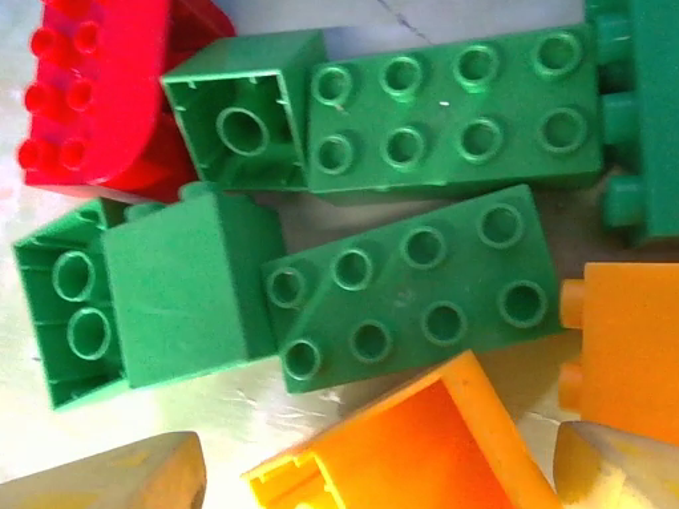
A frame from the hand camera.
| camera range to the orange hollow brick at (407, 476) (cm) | 9.8 |
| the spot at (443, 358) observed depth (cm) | 10.5 |
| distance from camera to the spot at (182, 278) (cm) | 11.6 |
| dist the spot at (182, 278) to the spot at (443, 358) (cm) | 5.9 |
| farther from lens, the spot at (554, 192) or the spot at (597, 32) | spot at (554, 192) |
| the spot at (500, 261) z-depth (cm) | 10.3 |
